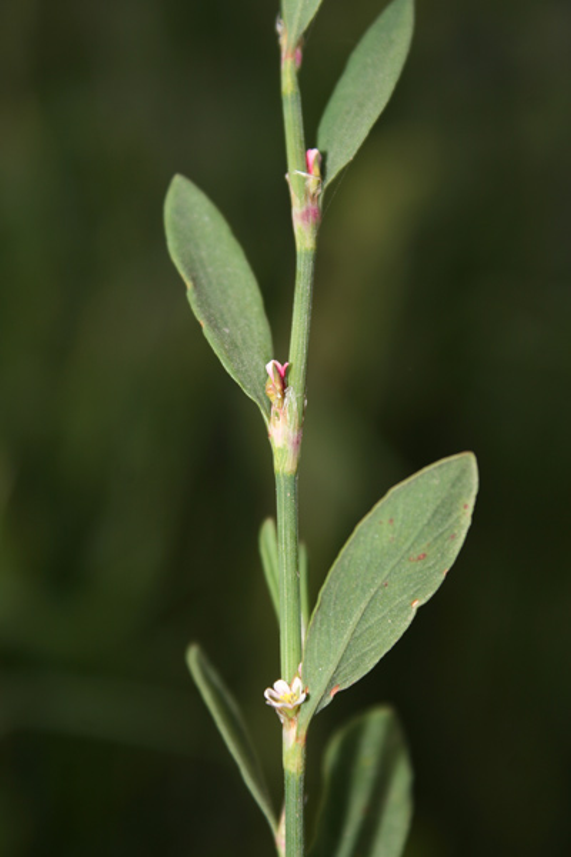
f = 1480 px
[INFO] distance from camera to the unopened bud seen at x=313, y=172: 11.5 cm
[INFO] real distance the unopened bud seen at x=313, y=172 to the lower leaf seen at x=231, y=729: 4.4 cm
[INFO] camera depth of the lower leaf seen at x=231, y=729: 11.8 cm
